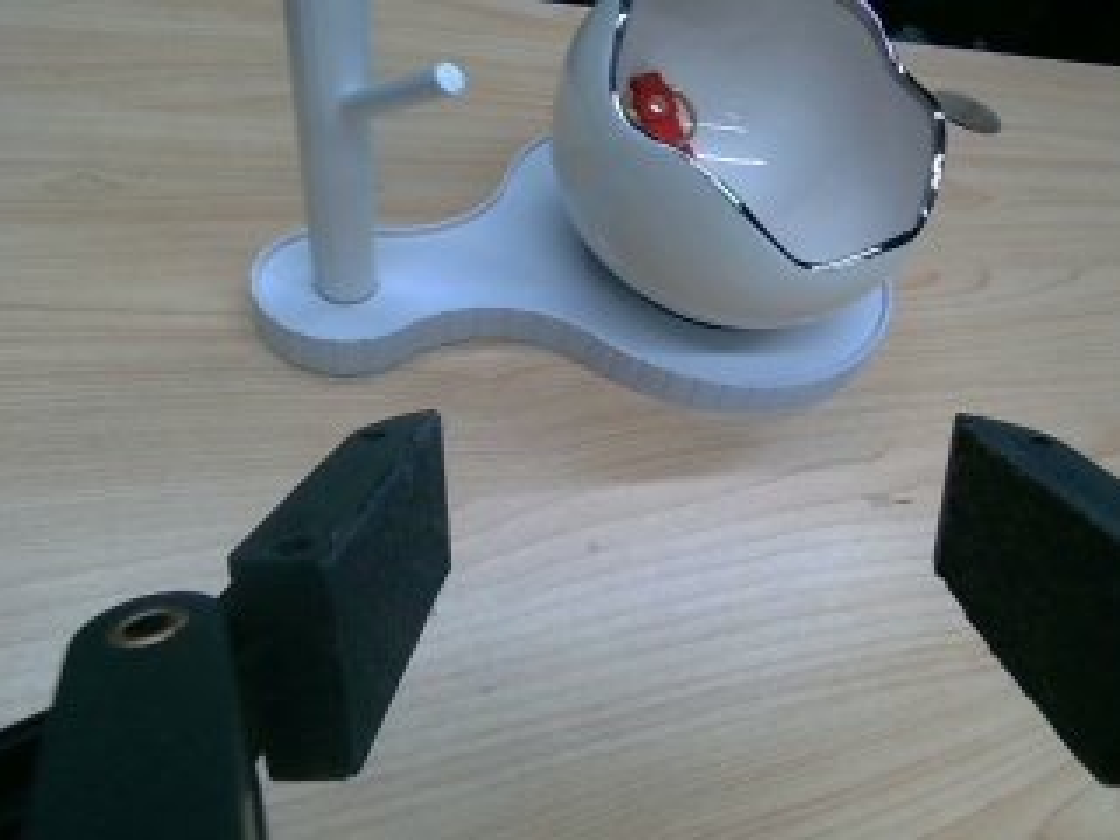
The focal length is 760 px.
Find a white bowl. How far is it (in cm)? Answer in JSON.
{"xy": [750, 218], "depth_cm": 21.3}
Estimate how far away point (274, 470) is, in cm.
22.1
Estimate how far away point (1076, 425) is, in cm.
32.2
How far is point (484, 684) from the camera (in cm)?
19.9
